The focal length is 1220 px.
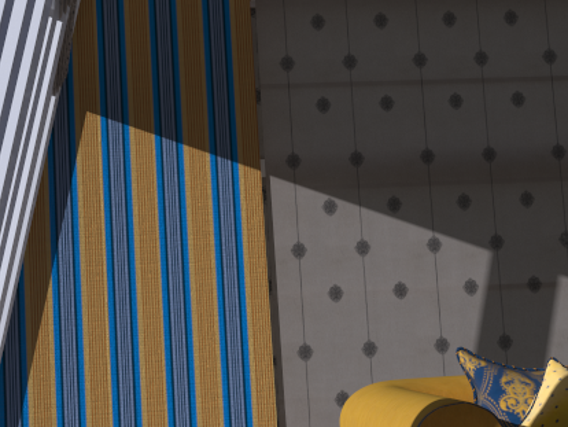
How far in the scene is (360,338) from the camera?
5.84 meters

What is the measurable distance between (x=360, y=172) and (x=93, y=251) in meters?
1.33

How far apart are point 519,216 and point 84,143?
213 cm

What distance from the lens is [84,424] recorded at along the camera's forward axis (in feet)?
18.1

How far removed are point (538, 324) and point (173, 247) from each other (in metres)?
1.80

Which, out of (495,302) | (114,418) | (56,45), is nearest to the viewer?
(56,45)

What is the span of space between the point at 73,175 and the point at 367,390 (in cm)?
186

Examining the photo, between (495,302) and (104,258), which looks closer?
(104,258)

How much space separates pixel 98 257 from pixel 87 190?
32cm

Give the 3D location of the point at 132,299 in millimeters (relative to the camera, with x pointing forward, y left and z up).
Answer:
(5606, 700, -399)

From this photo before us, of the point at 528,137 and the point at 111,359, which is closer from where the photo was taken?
the point at 111,359

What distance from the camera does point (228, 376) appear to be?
5.67 metres

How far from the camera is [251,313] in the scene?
5713mm

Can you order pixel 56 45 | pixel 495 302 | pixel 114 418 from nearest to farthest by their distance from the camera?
pixel 56 45 < pixel 114 418 < pixel 495 302

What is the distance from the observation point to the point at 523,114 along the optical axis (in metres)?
6.10

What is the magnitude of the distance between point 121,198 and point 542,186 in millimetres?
2058

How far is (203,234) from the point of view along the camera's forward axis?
18.7 feet

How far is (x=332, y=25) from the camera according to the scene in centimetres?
595

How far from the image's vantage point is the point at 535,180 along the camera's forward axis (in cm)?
608

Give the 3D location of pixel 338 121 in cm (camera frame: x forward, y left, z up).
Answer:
(591, -26, 44)

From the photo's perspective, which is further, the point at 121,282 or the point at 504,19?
the point at 504,19

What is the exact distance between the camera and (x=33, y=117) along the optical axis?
409 centimetres

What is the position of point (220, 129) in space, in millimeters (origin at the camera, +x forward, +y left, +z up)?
(5759, 303, 397)
